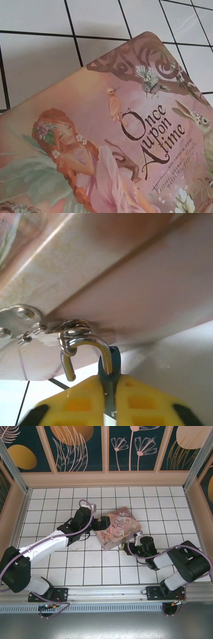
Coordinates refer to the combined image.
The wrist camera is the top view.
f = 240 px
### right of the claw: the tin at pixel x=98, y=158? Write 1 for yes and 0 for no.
0

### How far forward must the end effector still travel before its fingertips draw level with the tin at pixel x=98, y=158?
0.089 metres forward.

